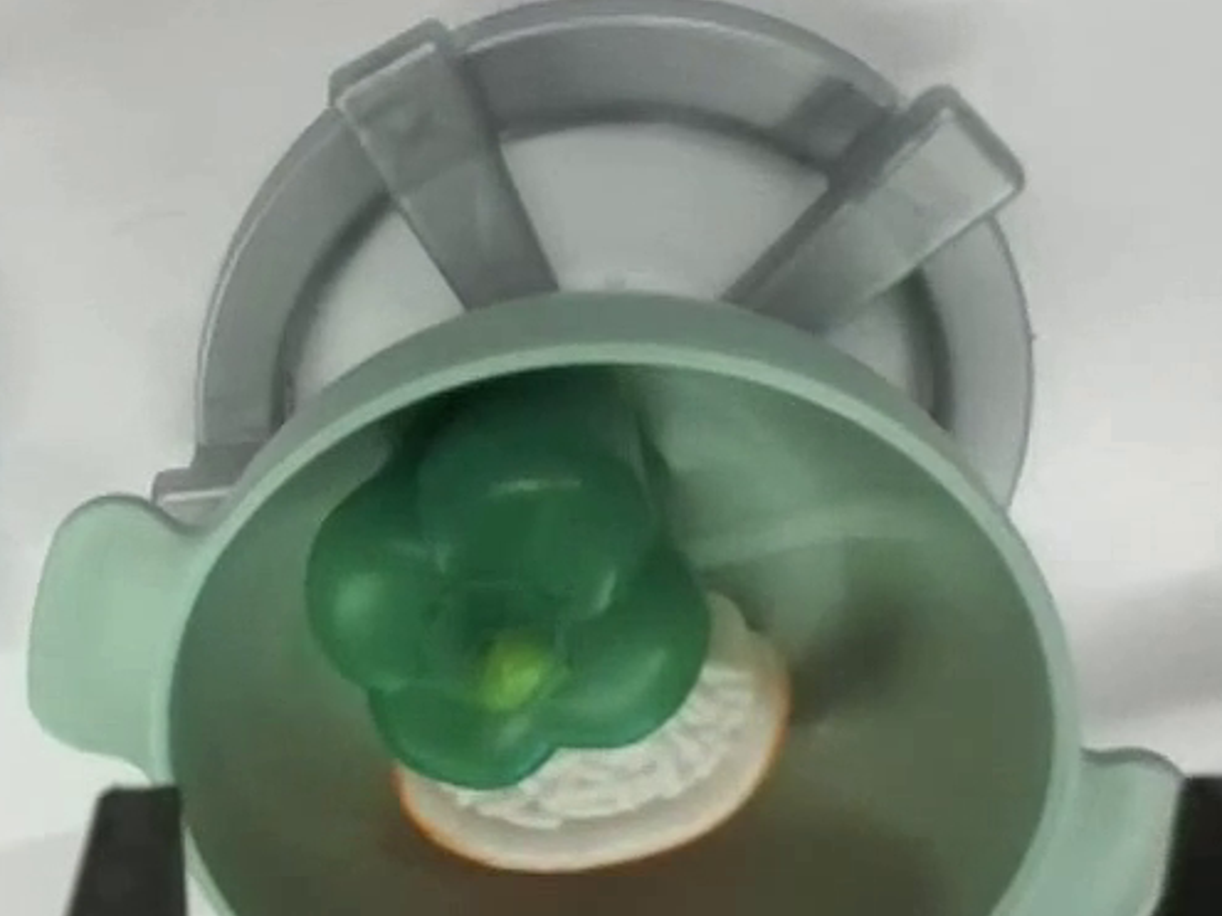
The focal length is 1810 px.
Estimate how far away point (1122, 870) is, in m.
0.24
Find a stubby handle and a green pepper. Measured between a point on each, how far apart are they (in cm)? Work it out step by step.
Stubby handle: pixel (124, 551), depth ≈ 23.1 cm
Green pepper: pixel (509, 606), depth ≈ 21.8 cm
Difference across the image ≈ 4.9 cm
Depth difference = 23.1 − 21.8 = 1.3 cm
Straight-line distance = √(difference across the image² + depth difference²) = √(4.9² + 1.3²) = 5.1 cm
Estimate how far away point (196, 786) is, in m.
0.24
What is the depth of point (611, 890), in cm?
27.5
